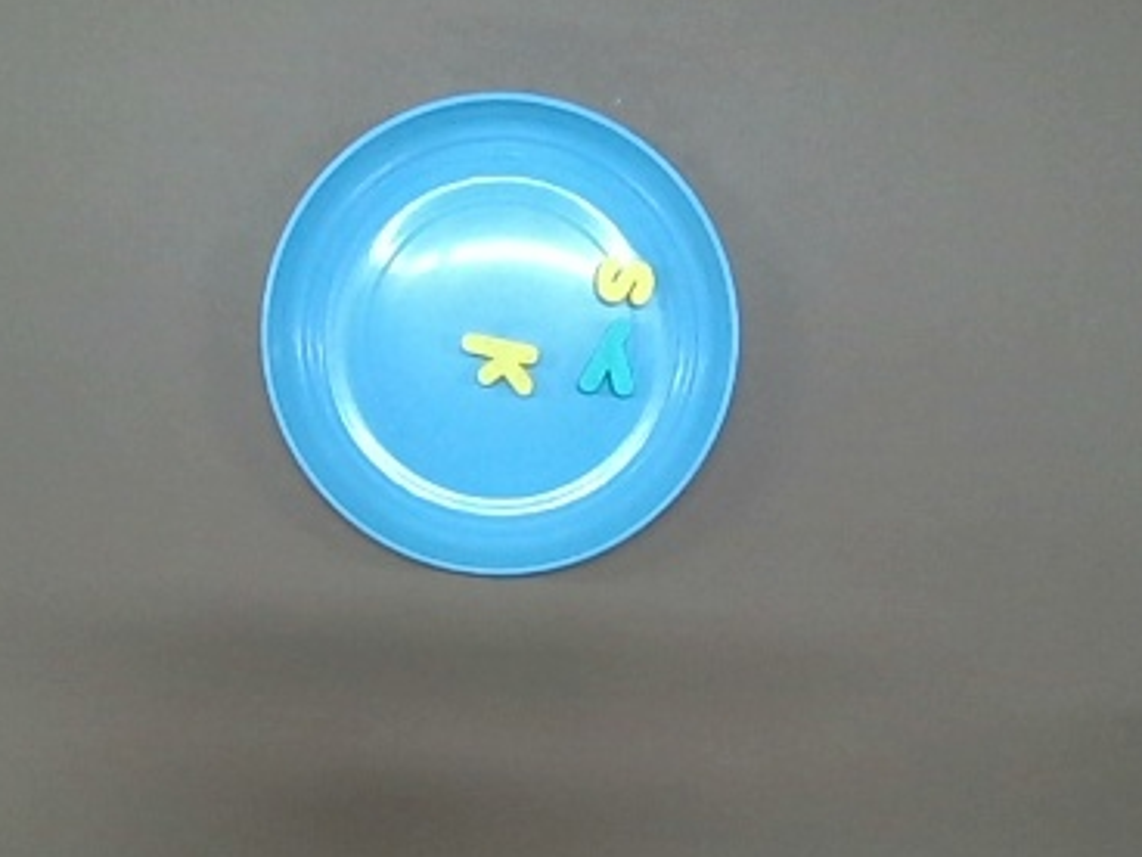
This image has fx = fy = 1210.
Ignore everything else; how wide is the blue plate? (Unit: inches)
8 inches.
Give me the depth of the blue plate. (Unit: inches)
20 inches.
